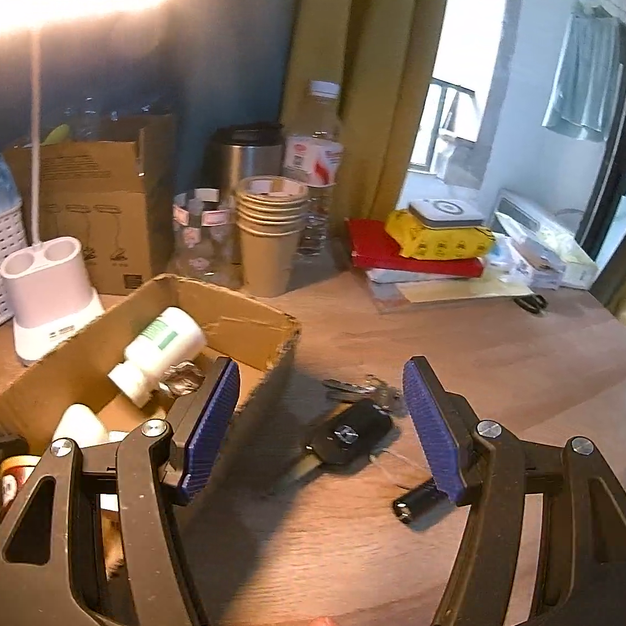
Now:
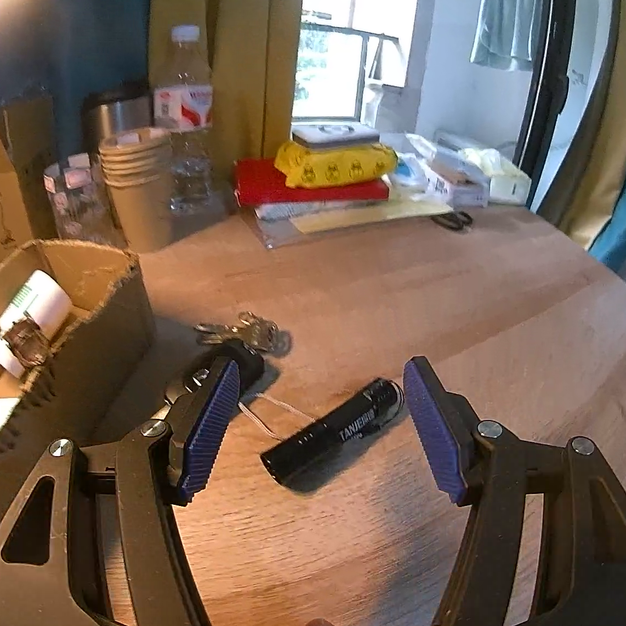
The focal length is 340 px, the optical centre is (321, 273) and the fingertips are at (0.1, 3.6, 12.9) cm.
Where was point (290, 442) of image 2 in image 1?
[414, 491]
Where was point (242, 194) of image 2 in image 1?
[359, 256]
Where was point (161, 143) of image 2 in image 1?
[302, 200]
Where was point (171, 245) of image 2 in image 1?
[287, 294]
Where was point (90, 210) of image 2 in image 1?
[217, 248]
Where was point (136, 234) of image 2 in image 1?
[259, 280]
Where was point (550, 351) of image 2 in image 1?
[599, 429]
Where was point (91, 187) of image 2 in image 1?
[225, 228]
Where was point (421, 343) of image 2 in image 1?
[508, 416]
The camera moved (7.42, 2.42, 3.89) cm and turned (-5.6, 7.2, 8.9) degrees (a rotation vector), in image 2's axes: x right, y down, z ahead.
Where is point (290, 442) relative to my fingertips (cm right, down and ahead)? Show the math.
Match in image 1: (414, 491)
Lens distortion: too large to triangulate
Estimated depth ≈ 15.8 cm
Right of the camera ≈ -1.6 cm
Down from the camera ≈ 8.7 cm
From the fingertips = (right, down, depth) − fingertips = (-1.6, 8.7, 15.8) − (0.1, 3.6, 12.9) = (-1.7, 5.1, 2.9) cm
Is that point where the fingertips would close? no
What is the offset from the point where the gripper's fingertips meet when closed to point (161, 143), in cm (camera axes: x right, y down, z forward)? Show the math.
Match in image 1: (302, 200)
Lens distortion: too large to triangulate
Estimated depth ≈ 26.4 cm
Right of the camera ≈ -14.3 cm
Down from the camera ≈ -11.6 cm
From the fingertips = (right, down, depth) − fingertips = (-14.3, -11.6, 26.4) − (0.1, 3.6, 12.9) = (-14.4, -15.2, 13.5) cm
Is that point where the fingertips would close? no
